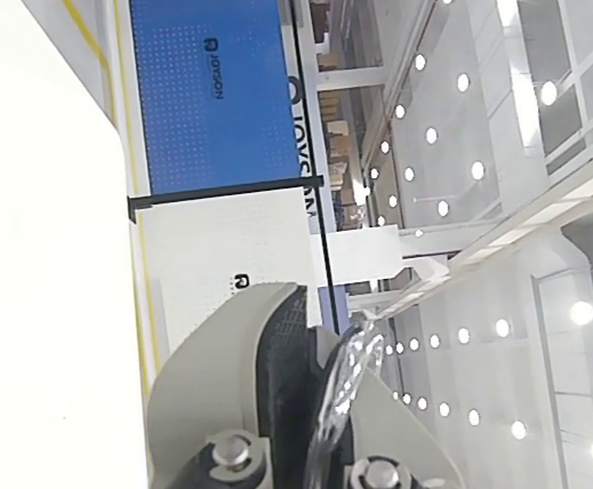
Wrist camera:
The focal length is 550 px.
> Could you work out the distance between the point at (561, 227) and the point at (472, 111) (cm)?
193.2 cm
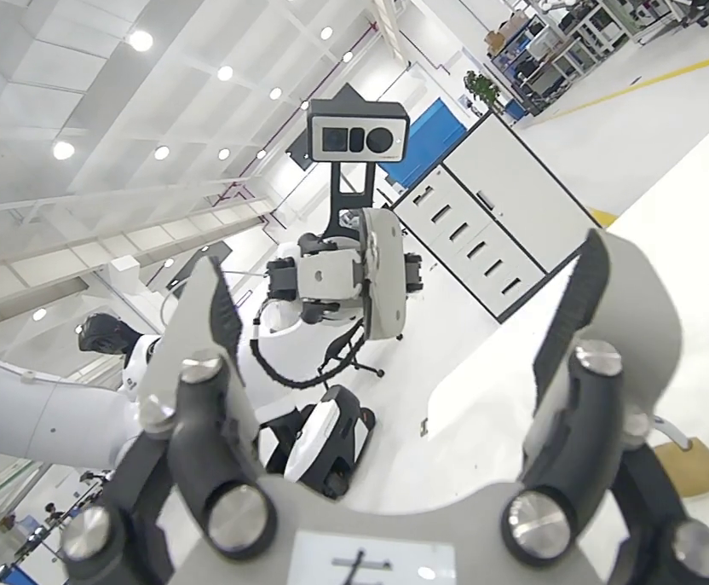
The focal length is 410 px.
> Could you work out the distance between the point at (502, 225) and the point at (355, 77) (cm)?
502.3 cm
